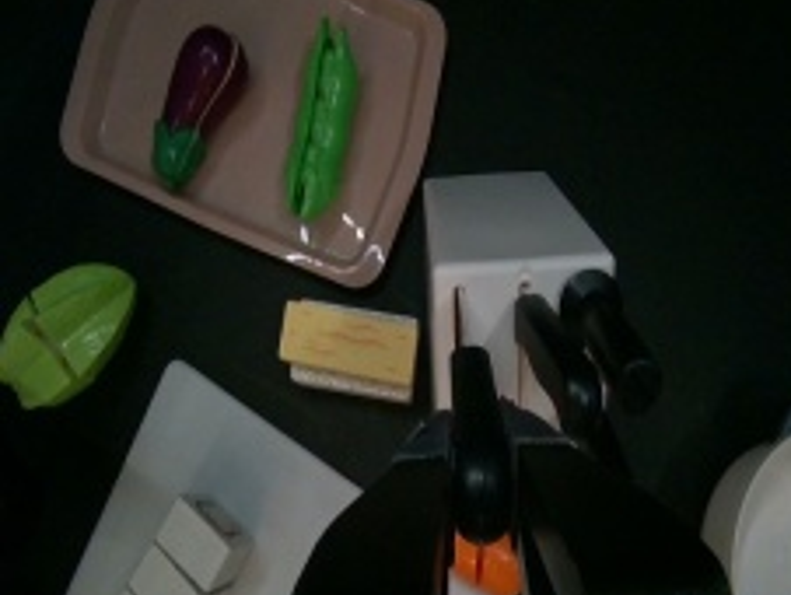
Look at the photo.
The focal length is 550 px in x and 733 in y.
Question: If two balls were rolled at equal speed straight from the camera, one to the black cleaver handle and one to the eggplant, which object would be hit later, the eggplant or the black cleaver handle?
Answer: The eggplant

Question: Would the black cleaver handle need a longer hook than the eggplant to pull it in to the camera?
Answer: No

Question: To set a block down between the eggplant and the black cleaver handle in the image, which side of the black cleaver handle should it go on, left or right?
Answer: Left

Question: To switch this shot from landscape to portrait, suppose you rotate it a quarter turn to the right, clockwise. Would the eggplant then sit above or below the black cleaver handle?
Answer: Above

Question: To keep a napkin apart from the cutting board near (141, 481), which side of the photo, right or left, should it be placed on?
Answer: Right

